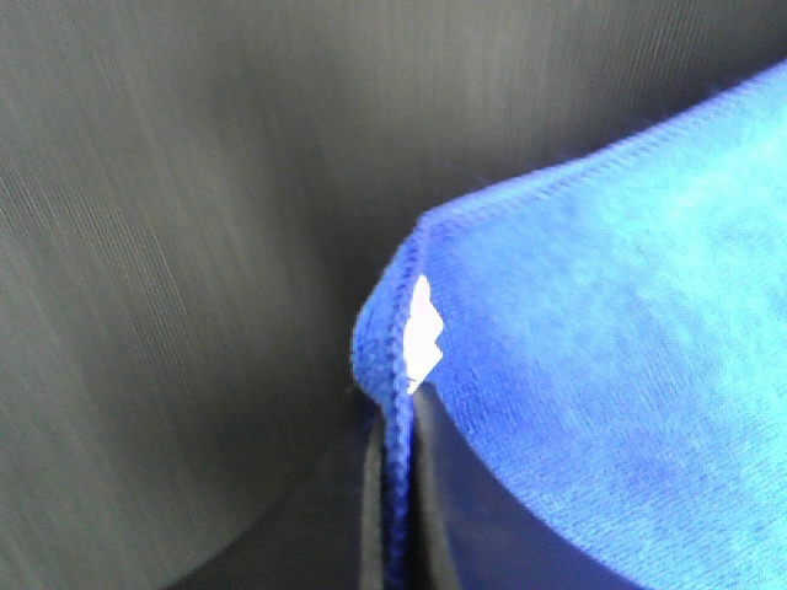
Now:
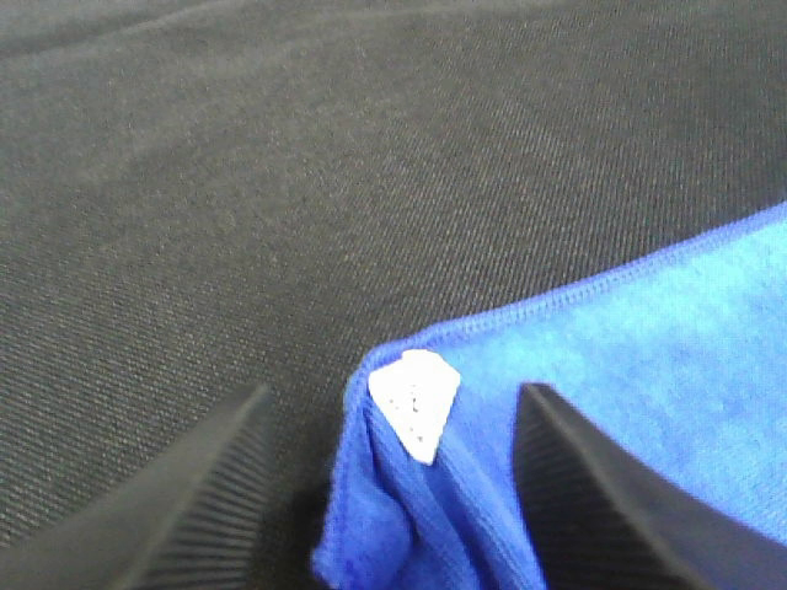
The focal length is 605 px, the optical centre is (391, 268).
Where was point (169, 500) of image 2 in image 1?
on the gripper
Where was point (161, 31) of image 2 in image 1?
out of view
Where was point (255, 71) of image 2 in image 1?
out of view
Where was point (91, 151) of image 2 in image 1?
out of view
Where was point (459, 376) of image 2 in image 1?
moved
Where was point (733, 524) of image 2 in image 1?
on the gripper
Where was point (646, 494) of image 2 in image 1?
on the gripper
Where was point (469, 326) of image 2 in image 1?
moved
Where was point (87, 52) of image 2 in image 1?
out of view
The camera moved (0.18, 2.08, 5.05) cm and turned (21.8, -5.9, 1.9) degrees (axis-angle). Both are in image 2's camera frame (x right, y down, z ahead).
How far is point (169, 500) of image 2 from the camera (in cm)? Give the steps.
Same point in image 1: it moves with the camera, so can't triangulate
Depth by eye ~ 7.7 cm
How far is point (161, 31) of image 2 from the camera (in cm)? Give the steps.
Same point in image 1: out of view, so can't triangulate
Depth by eye ~ 32.6 cm
